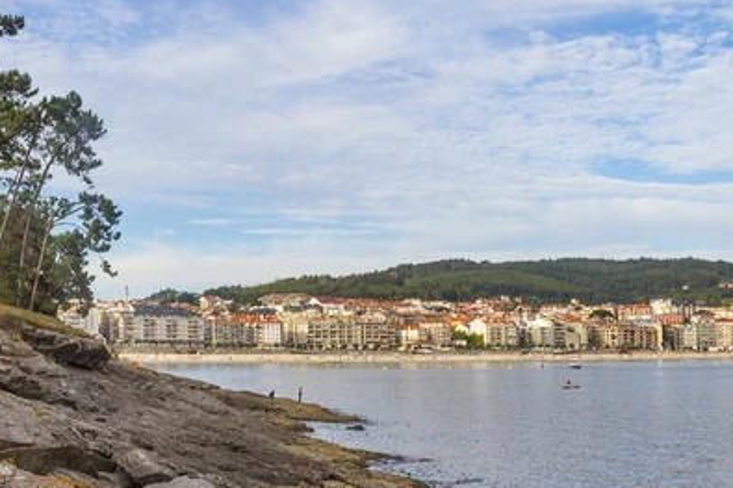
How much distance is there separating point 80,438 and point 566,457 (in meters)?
37.2

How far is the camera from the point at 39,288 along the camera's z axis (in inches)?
2729

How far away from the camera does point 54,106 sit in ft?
177

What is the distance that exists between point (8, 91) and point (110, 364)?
52.3 ft

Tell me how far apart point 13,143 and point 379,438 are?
28186 mm

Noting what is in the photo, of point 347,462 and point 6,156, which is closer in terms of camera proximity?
point 347,462

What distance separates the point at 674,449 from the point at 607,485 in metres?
14.4

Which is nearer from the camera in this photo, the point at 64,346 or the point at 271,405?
the point at 64,346

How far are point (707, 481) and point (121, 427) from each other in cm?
2662

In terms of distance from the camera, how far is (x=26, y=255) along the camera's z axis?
68.9 meters

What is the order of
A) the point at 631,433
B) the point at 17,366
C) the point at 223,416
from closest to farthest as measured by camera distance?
the point at 17,366 → the point at 223,416 → the point at 631,433

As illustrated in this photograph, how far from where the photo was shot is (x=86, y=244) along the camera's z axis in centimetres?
6724

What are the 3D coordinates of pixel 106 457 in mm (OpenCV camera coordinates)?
(-4081, 3354, 14062)

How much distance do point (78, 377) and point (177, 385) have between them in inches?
813

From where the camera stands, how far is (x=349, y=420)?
64.1 meters

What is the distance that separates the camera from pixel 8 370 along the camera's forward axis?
2504cm

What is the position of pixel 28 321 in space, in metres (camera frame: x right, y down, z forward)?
(-16.06, 3.71, 42.26)

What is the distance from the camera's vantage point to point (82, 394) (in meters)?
31.3

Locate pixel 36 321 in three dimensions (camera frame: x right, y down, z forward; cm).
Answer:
(-1625, 384, 4376)

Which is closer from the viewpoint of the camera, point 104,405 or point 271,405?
point 104,405

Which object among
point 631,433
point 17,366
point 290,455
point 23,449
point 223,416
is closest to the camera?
point 23,449

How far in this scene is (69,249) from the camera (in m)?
71.1

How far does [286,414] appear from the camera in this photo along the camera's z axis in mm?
61562
